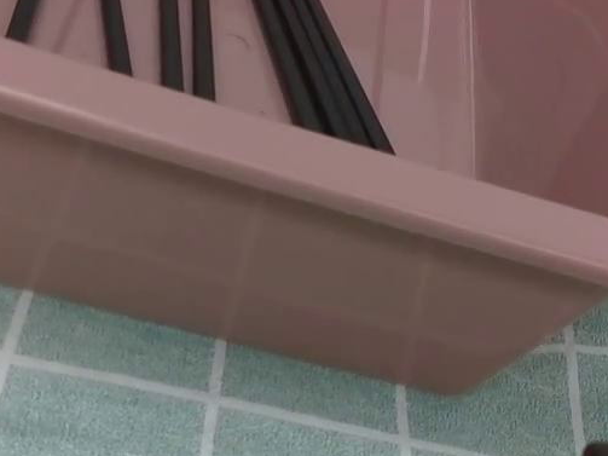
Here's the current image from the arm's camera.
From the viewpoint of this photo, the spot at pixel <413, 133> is 0.351 meters away.
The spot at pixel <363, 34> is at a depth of 0.381 meters.
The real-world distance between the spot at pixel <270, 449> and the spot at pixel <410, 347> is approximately 0.041 meters.
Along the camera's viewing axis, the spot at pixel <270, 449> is 0.255 meters out.
